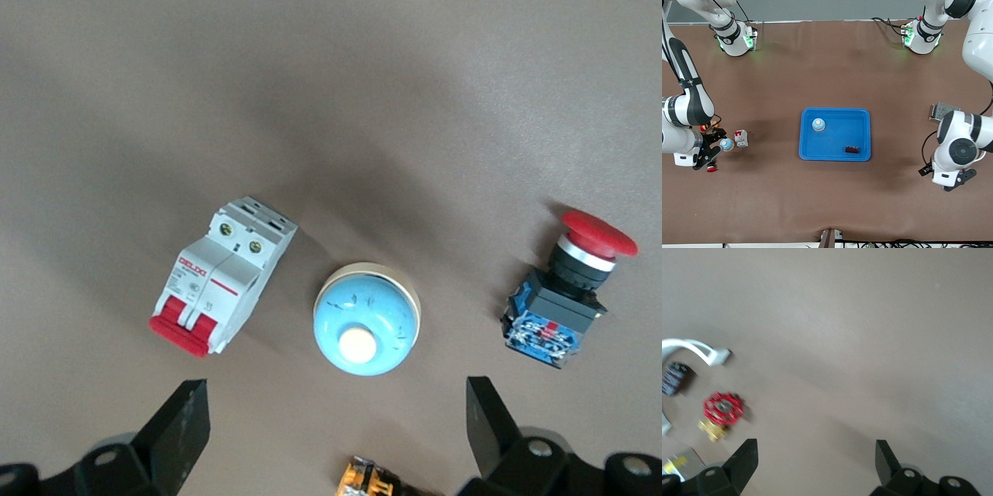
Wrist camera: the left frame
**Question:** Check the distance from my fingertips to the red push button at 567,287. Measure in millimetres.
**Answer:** Looks like 130 millimeters.

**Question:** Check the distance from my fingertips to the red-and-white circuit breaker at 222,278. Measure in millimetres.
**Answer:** Looks like 79 millimeters.

